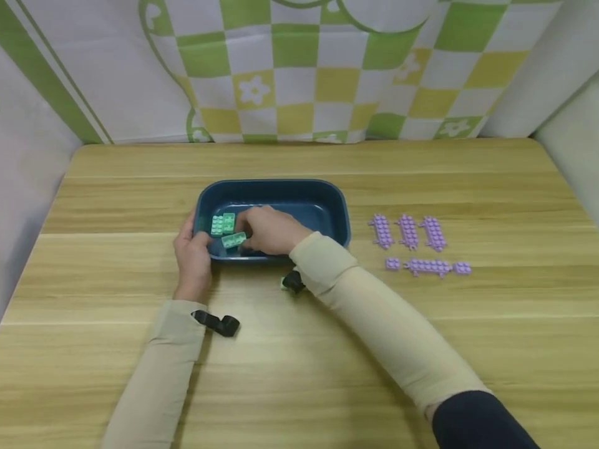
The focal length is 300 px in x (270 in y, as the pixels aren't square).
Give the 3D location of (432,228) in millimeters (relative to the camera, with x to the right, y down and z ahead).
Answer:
(228, 7, 549)

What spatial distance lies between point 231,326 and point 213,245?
0.498ft

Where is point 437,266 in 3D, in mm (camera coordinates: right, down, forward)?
(223, 75, 515)

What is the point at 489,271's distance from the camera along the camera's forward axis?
530mm

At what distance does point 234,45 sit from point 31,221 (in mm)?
489

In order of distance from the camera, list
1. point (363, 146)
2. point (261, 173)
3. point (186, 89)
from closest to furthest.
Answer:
1. point (186, 89)
2. point (261, 173)
3. point (363, 146)

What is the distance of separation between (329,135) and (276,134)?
112mm

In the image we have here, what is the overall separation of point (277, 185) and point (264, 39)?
252 mm

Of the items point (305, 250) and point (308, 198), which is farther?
point (308, 198)

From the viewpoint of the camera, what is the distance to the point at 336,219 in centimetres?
52.2

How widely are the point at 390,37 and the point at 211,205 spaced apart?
39.5 cm

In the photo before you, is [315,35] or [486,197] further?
[486,197]

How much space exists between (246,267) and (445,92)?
19.67 inches

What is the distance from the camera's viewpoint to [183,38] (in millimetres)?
431

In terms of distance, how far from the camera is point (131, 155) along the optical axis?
61.0 cm

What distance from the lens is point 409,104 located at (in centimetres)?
60.7

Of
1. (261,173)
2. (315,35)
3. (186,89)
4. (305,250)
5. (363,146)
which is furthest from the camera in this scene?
(363,146)

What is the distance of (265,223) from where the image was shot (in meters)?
0.416

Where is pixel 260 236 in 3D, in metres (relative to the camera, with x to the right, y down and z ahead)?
(-0.055, 0.019, 0.424)

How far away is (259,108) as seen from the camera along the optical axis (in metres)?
0.554

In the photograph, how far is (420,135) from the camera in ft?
2.237

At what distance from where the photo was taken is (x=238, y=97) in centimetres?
52.9
